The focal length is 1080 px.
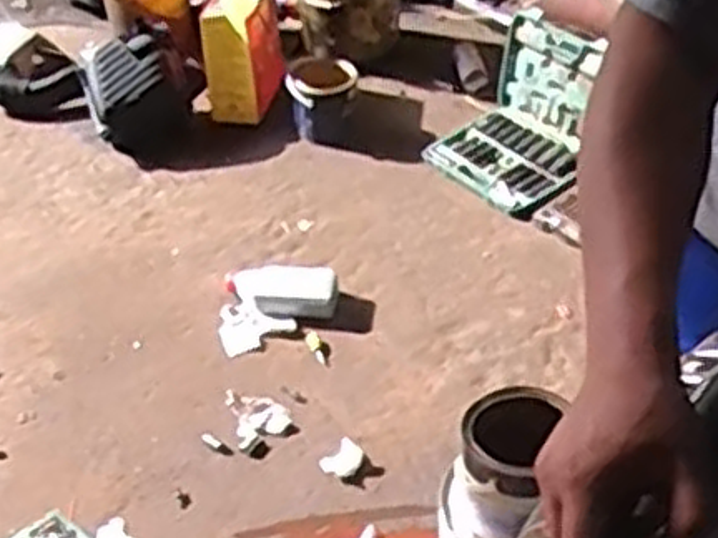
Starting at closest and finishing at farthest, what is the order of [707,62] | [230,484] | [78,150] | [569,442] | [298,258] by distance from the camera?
[569,442]
[707,62]
[230,484]
[298,258]
[78,150]

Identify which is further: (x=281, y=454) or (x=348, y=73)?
(x=348, y=73)

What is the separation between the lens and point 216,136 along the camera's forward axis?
2752 mm

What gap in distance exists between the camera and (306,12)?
2817 millimetres

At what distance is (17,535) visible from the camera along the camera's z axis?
1796 millimetres

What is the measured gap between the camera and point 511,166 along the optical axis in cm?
253.4

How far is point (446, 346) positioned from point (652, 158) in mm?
1442

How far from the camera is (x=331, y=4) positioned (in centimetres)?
274.7

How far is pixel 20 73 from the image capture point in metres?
2.816

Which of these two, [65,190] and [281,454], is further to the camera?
[65,190]

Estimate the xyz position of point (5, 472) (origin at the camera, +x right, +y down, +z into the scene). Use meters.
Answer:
(-0.657, 0.377, 1.930)

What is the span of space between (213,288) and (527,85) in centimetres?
89.0

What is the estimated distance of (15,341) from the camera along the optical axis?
2200 mm

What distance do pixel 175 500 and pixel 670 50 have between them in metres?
1.356

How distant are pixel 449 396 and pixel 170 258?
717 mm

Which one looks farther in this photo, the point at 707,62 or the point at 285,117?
the point at 285,117

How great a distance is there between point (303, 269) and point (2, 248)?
71.6 cm

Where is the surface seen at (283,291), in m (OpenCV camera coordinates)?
(-0.157, 0.046, 2.219)

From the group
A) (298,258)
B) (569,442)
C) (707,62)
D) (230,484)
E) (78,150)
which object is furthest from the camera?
(78,150)

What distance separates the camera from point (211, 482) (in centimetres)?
193.2

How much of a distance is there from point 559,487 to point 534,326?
1550mm

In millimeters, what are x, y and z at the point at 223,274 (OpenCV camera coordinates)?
(-292, 12, 2306)

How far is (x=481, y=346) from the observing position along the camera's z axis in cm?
215.7
